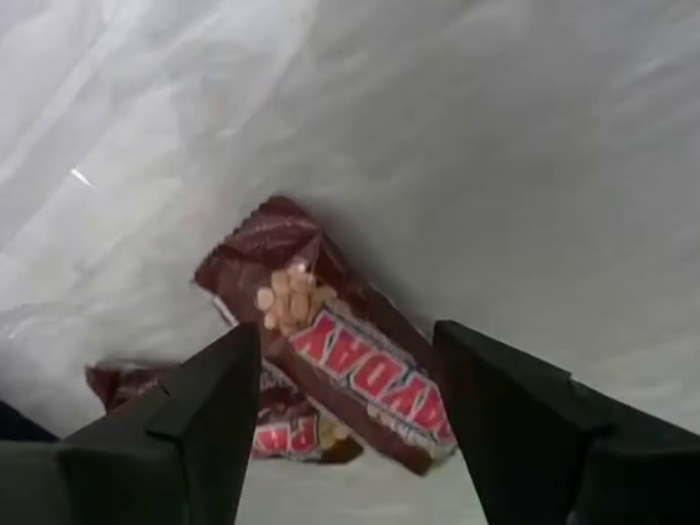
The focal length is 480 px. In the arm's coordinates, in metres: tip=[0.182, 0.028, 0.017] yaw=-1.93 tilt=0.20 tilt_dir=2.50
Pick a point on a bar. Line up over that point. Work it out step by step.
Bar: pixel (334, 350)
Going straight down, the gripper lands at: (344, 336)
Offset right in the picture ≈ -0.002 m
Offset up in the picture ≈ -0.004 m
Picture right, in the arm's axes = (cos(yaw), sin(yaw)) = (cos(-1.93), sin(-1.93)) = (-0.352, -0.936)
Picture up, in the arm's axes = (-sin(yaw), cos(yaw)) = (0.936, -0.352)
Move = offset right · picture right + offset up · picture up = -0.002 · (-0.352, -0.936) + (-0.004) · (0.936, -0.352) = (-0.003, 0.003) m
Goal = tip + move = (0.182, 0.028) + (-0.003, 0.003) = (0.179, 0.031) m
Distance to move = √((-0.003)² + 0.003²) = 0.004 m
Lined up already (within 0.02 m)? 0.004 < 0.02, so yes
